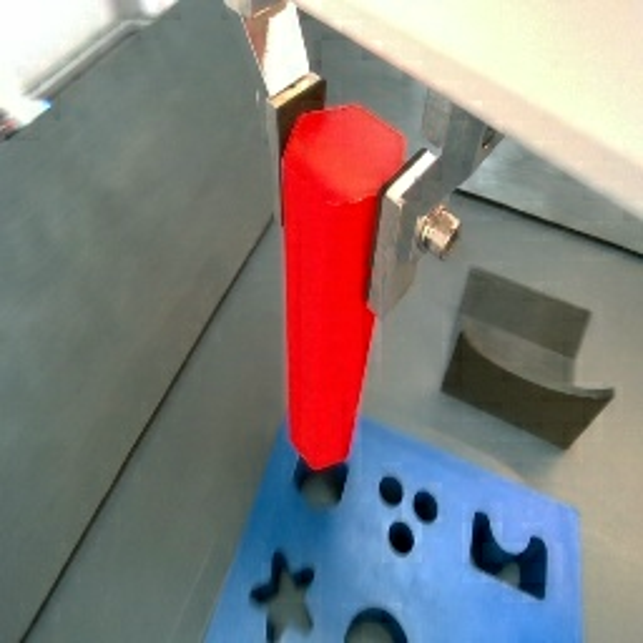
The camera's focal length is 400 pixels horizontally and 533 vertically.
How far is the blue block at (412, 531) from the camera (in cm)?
29.2
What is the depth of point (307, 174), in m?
0.127
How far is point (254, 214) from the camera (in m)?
0.502
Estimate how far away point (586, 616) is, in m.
0.300
